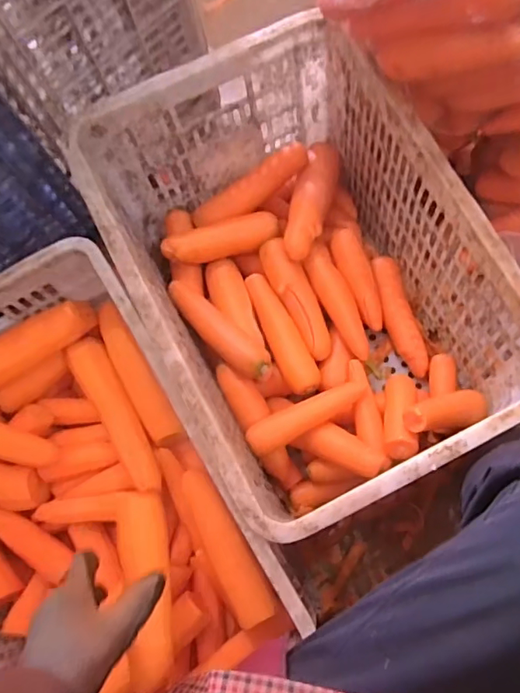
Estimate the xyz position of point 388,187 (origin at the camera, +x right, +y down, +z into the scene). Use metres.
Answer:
(0.171, -0.203, 0.684)

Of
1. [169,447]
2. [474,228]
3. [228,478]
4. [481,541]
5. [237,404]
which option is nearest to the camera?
[481,541]

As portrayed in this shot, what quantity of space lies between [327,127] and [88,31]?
314 millimetres

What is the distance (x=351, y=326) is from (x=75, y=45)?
0.468m

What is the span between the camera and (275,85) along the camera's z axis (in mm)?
688

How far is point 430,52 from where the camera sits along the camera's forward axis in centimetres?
52.5

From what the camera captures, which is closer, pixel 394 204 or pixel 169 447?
pixel 169 447

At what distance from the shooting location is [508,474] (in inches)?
13.88

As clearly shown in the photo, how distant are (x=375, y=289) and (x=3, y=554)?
577mm

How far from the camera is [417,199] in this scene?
617 mm

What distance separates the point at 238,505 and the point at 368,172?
1.613 feet

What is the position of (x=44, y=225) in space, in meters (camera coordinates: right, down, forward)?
(-0.293, -0.160, 0.782)

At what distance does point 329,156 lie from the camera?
2.505 feet

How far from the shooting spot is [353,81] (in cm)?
65.2

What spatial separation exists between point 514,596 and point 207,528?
35.0 cm

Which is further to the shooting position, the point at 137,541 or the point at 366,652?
the point at 137,541

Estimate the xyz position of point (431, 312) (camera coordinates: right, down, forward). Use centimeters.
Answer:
(24.7, -4.6, 72.1)

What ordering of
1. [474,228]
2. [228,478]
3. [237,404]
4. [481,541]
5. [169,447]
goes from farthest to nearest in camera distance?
[237,404] > [169,447] > [474,228] > [228,478] > [481,541]

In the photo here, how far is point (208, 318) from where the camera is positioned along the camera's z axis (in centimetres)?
68.8

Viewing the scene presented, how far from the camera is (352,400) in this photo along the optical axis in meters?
0.672

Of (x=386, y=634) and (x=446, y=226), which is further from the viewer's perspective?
(x=446, y=226)

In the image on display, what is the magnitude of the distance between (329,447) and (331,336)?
0.171 metres

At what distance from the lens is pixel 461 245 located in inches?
22.11
